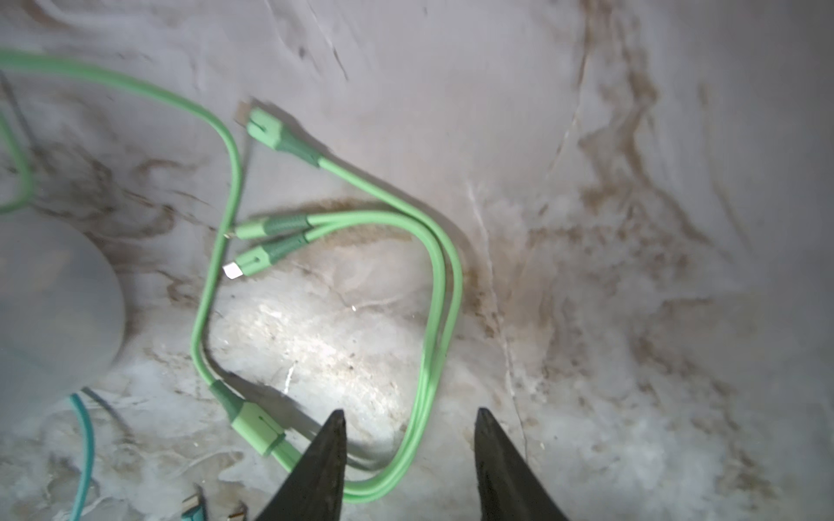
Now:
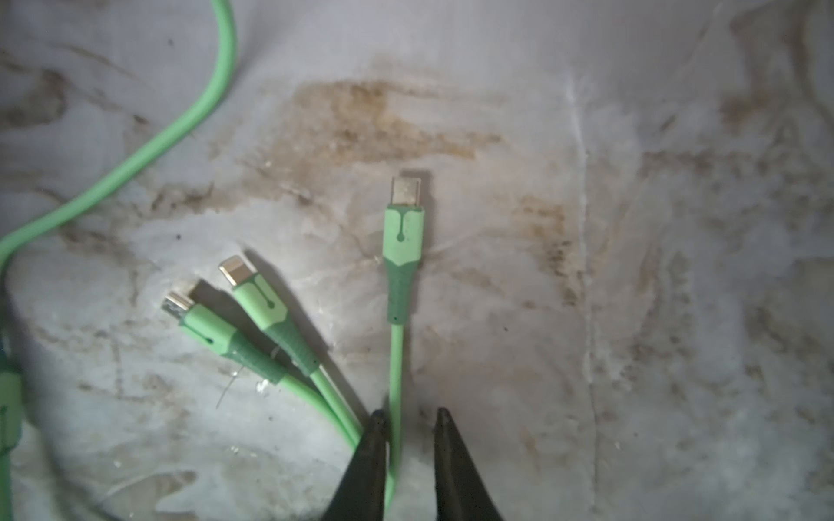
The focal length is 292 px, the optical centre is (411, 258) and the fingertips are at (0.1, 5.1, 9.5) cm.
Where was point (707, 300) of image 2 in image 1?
[596, 332]
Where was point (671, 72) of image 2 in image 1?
[540, 177]
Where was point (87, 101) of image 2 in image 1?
[185, 220]
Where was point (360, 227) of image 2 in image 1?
[341, 287]
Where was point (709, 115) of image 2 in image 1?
[573, 202]
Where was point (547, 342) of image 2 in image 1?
[476, 364]
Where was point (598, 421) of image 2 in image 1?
[523, 425]
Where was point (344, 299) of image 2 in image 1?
[333, 334]
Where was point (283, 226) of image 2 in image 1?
[294, 287]
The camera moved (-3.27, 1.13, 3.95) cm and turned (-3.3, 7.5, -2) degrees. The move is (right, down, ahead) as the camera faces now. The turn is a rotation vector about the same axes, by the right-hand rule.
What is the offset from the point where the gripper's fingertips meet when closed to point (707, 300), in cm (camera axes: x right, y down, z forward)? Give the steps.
In image 1: (596, 332)
Lens distortion: small
Corrected for the turn = (596, 332) rotated by (3.3, -7.5, 2) degrees = (542, 315)
Disparity in x = 542 − 707 = -165 px
Pixels from centre = 542 − 411 = 131 px
Depth = (focal length × move right − pixels from centre × move ahead) ÷ disparity = (292 × (-3.27) − 131 × 3.95) ÷ (-165) = (-954.84 − 517.45) ÷ (-165) = -1472.29 ÷ (-165) = 8.9 cm
Right of the camera = (x − centre x) × depth ÷ focal length = (707 − 411) × 8.9 ÷ 292 = 9.0 cm
Down from the camera = (y − centre y) × depth ÷ focal length = (300 − 258) × 8.9 ÷ 292 = 1.3 cm
Offset = (right, down, depth) − fingertips = (9.0, 1.3, 8.9) − (0.1, 5.1, 9.5) = (8.9, -3.8, -0.6) cm
If I closed now, would that point be between the fingertips? no
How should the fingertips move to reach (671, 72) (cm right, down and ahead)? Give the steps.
In image 1: (540, 177)
Lens distortion: small
Corrected for the turn = (540, 177) rotated by (3.3, -7.5, 2) degrees = (501, 167)
Disparity in x = 501 − 671 = -170 px
Pixels from centre = 501 − 411 = 90 px
Depth = (focal length × move right − pixels from centre × move ahead) ÷ disparity = (292 × (-3.27) − 90 × 3.95) ÷ (-170) = (-954.84 − 355.5) ÷ (-170) = -1310.34 ÷ (-170) = 7.7 cm
Right of the camera ≈ 6.9 cm
Down from the camera ≈ -4.6 cm
Offset = (right, down, depth) − fingertips = (6.9, -4.6, 7.7) − (0.1, 5.1, 9.5) = (6.8, -9.7, -1.8) cm
If I closed now, would that point be between the fingertips? no
